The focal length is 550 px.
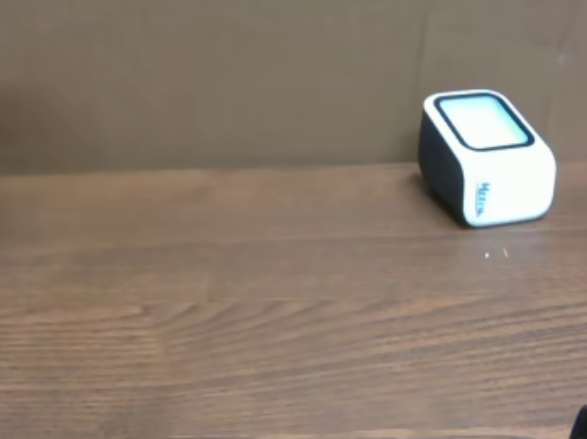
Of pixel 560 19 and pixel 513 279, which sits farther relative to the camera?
pixel 560 19

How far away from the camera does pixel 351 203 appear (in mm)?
543

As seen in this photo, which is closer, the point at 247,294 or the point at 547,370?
the point at 547,370

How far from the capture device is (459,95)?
21.31 inches

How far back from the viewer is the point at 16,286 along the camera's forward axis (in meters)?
0.422

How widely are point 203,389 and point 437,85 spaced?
42.2 cm

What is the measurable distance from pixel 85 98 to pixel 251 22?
200 mm

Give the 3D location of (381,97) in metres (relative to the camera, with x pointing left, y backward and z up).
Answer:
(-0.094, -0.605, 0.132)

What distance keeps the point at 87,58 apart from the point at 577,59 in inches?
20.31

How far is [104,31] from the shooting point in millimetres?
568

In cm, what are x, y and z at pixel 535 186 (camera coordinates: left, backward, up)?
(-21.1, -49.1, 2.8)

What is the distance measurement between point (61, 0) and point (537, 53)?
491 mm

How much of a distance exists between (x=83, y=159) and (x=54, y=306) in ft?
0.915

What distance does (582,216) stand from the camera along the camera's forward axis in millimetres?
514

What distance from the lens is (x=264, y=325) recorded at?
38.0 cm

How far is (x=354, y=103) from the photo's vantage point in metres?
0.607

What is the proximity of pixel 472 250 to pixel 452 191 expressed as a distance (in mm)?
65

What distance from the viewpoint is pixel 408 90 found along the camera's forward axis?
60.2cm

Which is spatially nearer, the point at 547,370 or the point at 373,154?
the point at 547,370

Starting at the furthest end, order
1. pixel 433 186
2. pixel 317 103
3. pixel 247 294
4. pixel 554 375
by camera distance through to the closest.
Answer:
pixel 317 103
pixel 433 186
pixel 247 294
pixel 554 375

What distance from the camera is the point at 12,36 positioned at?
0.568 meters

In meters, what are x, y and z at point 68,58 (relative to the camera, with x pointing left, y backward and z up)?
(0.240, -0.579, 0.172)

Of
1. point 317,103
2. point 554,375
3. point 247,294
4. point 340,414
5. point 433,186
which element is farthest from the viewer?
point 317,103
